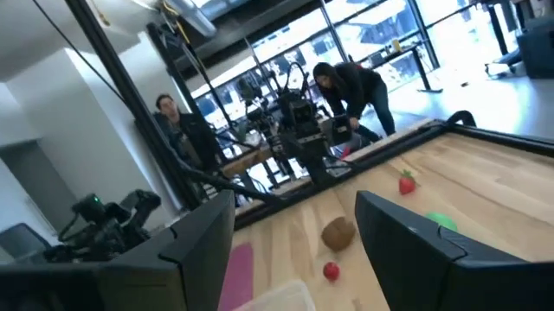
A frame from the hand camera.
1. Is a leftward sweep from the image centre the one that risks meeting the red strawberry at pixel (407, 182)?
no
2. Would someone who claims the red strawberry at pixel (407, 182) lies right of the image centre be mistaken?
no
